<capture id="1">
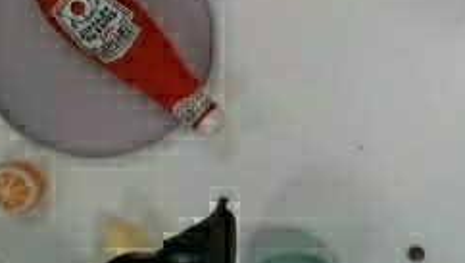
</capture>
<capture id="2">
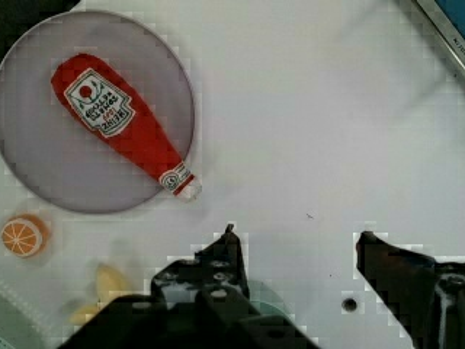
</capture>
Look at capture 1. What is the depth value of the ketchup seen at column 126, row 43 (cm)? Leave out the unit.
51
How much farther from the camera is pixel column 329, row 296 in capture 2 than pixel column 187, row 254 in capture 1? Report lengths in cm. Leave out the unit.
38
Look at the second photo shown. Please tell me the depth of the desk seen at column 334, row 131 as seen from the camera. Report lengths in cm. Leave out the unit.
50
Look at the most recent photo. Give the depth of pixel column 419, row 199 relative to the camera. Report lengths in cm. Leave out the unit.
51
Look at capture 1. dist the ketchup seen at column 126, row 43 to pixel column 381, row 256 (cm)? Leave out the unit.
30
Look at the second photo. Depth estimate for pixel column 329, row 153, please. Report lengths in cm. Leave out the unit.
50
